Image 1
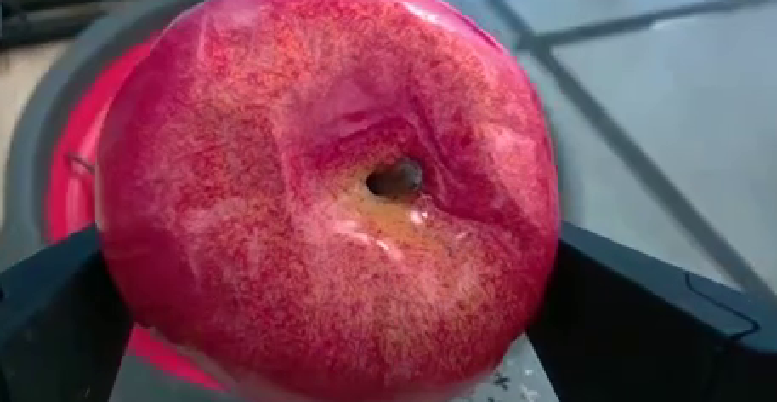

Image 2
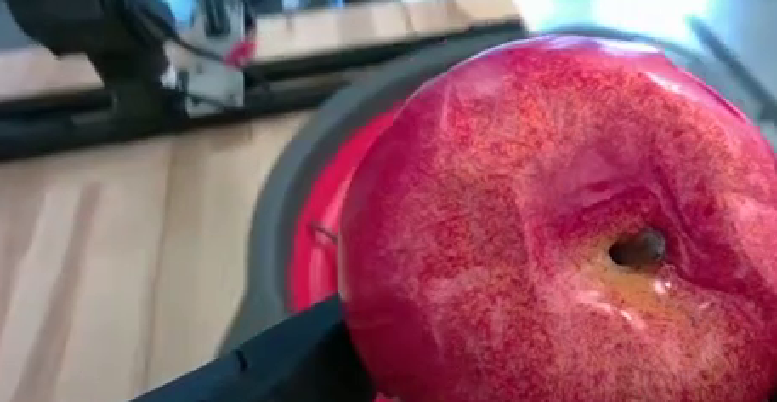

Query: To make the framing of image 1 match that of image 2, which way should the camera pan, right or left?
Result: left
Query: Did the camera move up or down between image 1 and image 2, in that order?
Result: up
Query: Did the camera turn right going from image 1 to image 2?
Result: no
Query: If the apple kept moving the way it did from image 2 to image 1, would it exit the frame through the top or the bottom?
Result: the top
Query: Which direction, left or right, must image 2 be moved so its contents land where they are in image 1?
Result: left
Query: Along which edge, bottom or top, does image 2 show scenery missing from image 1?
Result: top
